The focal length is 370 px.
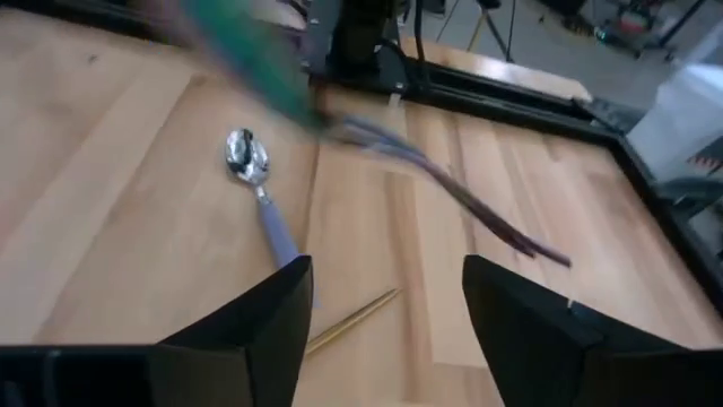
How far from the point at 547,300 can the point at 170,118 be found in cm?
33.8

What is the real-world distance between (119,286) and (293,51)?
0.30 metres

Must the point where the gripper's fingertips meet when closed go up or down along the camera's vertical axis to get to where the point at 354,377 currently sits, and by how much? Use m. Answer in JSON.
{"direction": "down", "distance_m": 0.086}

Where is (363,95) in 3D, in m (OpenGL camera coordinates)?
(0.004, 0.127, -0.425)

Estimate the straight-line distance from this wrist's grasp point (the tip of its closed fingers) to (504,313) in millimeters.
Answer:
35

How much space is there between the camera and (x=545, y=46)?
3.08 metres

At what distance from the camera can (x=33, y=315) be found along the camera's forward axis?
0.658ft

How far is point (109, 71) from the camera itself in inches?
13.53

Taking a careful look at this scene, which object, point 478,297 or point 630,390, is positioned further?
point 478,297

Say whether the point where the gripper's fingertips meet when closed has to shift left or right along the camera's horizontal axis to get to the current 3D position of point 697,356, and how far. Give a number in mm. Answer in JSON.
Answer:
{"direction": "right", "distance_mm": 29}

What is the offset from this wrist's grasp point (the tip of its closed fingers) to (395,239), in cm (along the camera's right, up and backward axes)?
(1.9, -0.9, -19.1)

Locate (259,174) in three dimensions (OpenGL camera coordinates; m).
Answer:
(-0.083, 0.025, -0.302)

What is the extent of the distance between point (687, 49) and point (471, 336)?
4909mm

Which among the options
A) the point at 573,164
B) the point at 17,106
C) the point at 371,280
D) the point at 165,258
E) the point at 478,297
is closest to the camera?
the point at 478,297

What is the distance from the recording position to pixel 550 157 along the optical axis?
44.3 cm

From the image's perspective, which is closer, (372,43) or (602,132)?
(372,43)

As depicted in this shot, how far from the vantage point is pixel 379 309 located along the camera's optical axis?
0.26m

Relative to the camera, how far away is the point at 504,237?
0.33 meters

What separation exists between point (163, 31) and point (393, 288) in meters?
0.36

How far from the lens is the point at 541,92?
1.670 feet

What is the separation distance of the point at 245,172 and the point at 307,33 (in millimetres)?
226

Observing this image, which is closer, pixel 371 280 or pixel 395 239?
pixel 371 280

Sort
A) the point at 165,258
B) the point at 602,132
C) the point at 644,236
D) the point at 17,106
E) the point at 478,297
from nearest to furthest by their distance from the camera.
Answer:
the point at 478,297 → the point at 165,258 → the point at 17,106 → the point at 644,236 → the point at 602,132

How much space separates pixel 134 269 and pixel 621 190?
50.4 centimetres

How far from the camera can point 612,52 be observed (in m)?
3.46

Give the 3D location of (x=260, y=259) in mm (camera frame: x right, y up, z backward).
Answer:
(-70, -38, -258)

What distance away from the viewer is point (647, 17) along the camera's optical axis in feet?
12.43
